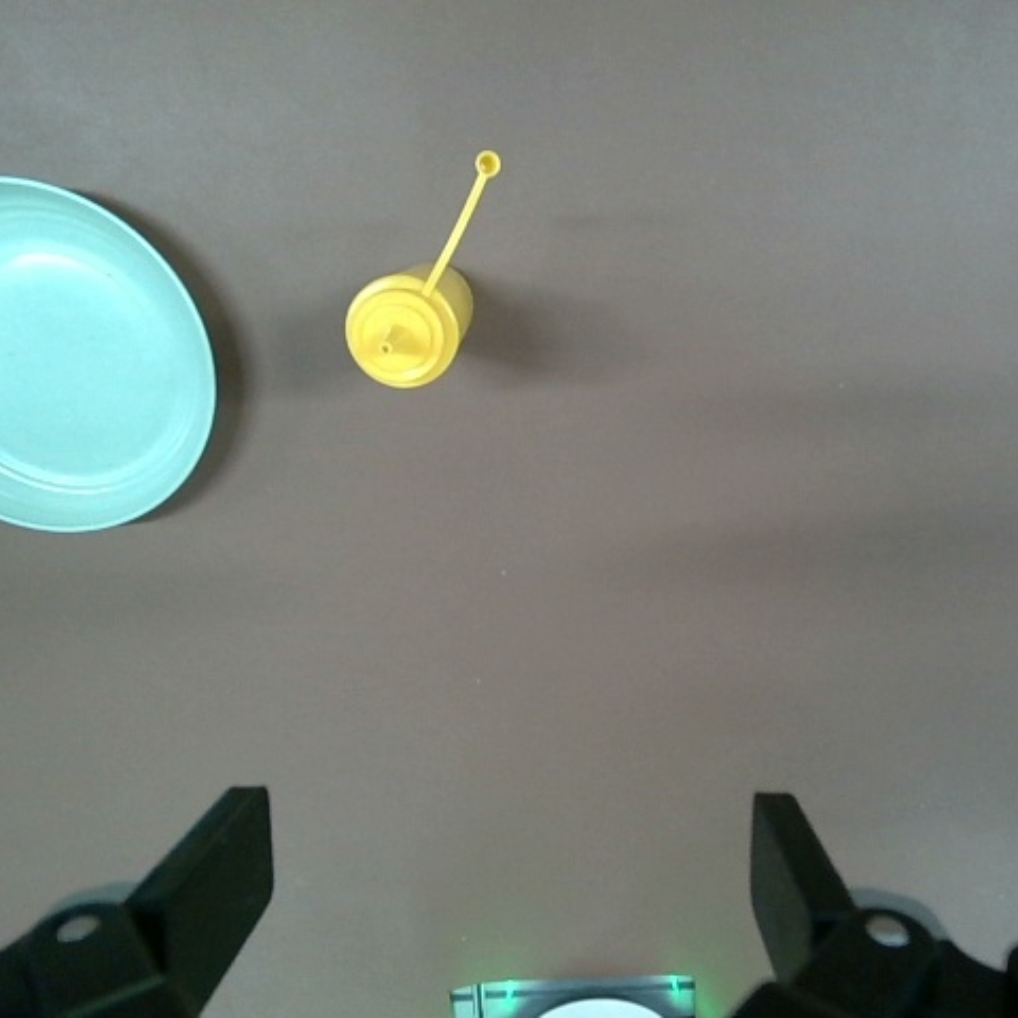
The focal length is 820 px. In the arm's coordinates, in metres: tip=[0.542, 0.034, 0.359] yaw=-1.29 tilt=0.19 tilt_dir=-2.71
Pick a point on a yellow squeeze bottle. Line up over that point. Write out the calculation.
Yellow squeeze bottle: pixel (410, 317)
Where the gripper would land: (532, 437)
Gap right in the picture: about -0.047 m
Gap up in the picture: about 0.082 m
Picture right, in the arm's axes = (cos(yaw), sin(yaw)) = (cos(-1.29), sin(-1.29)) = (0.277, -0.961)
Picture up, in the arm's axes = (-sin(yaw), cos(yaw)) = (0.961, 0.277)
Move = gap right * picture right + gap up * picture up = -0.047 * (0.277, -0.961) + 0.082 * (0.961, 0.277) = (0.066, 0.068) m
Target = tip + move = (0.542, 0.034) + (0.066, 0.068) = (0.608, 0.102) m
Distance to move = sqrt(0.066^2 + 0.068^2) = 0.095 m
Lined up before the move (within 0.02 m)? 0.095 >= 0.02, so no
